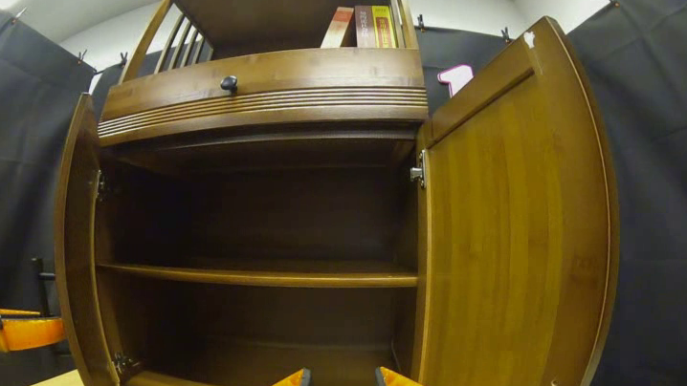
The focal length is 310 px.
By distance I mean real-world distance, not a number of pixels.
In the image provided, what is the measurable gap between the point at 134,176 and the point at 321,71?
17.33 inches

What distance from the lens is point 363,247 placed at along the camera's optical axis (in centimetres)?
74.0

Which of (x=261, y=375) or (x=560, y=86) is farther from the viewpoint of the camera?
(x=261, y=375)

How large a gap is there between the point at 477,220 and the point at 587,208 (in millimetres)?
130

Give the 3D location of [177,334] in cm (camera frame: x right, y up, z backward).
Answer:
(-42.8, -40.2, -62.2)

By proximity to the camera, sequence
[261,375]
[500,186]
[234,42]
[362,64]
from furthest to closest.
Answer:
1. [234,42]
2. [261,375]
3. [362,64]
4. [500,186]

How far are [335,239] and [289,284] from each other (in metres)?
0.375

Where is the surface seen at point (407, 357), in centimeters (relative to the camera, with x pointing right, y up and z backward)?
(11.6, -32.3, -45.6)

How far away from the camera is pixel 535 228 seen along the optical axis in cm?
16.3

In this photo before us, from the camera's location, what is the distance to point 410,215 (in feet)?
1.578

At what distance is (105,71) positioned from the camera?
1.019 m

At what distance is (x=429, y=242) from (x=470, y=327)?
145 mm

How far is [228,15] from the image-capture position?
0.713 meters

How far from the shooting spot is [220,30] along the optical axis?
2.546ft

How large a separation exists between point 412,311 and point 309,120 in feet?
1.186

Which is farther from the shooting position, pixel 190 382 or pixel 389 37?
pixel 389 37

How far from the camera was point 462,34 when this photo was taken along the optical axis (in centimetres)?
102.7

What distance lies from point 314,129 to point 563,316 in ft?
1.203

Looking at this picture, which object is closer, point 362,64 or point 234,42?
point 362,64

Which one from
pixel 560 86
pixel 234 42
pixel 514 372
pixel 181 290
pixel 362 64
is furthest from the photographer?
pixel 234 42

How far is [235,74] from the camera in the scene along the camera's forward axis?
41.3cm

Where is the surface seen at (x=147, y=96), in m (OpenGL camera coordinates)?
(-0.319, 0.193, -0.413)

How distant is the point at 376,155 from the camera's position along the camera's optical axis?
0.565 meters
